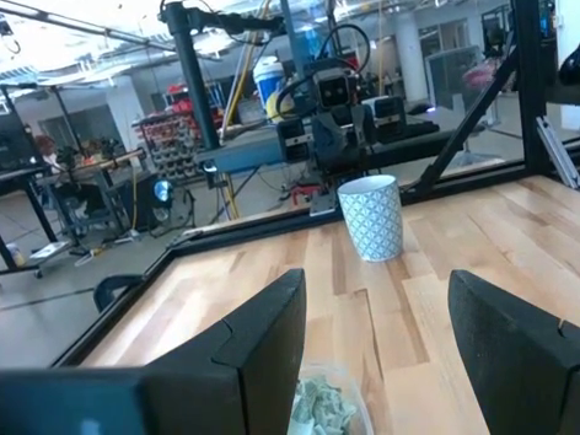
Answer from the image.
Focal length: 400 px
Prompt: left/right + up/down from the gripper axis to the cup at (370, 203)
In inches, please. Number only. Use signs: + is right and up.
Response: (0.8, -3.2)

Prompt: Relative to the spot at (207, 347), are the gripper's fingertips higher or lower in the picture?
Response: higher

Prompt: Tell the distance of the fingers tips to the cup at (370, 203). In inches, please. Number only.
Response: 13.2

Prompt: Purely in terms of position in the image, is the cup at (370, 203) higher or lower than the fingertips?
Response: higher

